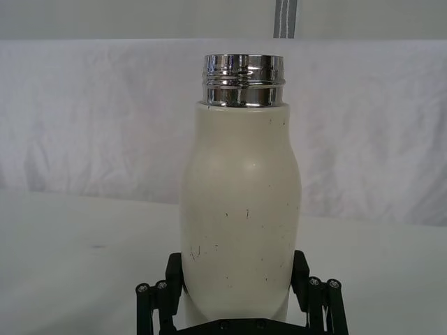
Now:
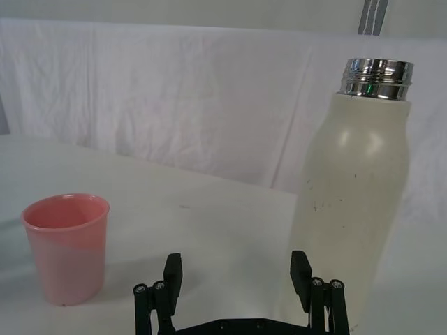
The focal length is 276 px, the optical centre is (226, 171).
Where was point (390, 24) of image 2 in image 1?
[302, 27]
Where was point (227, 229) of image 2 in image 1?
[148, 266]
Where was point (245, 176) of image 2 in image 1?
[178, 196]
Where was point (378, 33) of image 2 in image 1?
[292, 36]
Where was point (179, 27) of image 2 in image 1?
[81, 41]
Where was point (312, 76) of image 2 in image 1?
hidden
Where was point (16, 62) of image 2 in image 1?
out of view
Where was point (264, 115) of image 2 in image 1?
[187, 128]
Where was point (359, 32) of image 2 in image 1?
[275, 36]
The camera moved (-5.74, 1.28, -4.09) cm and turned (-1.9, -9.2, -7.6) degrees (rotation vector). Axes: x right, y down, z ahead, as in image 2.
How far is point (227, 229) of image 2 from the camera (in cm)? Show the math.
In image 1: (148, 266)
Lens distortion: small
With the camera's turn undone = (148, 266) rotated by (1.9, 9.2, 7.6) degrees = (184, 245)
Disparity in x = 184 - 227 = -43 px
Pixels from centre = 184 - 226 = -42 px
Depth = (focal length * move right - pixels from centre * move ahead) / disparity = (276 * (-5.74) - (-42) * (-4.09)) / (-43) = (-1584.24 - 171.78) / (-43) = -1756.02 / (-43) = 40.8 cm
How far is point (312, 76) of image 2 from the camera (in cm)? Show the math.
In image 1: hidden, so can't triangulate
Depth by eye ≈ 54.2 cm
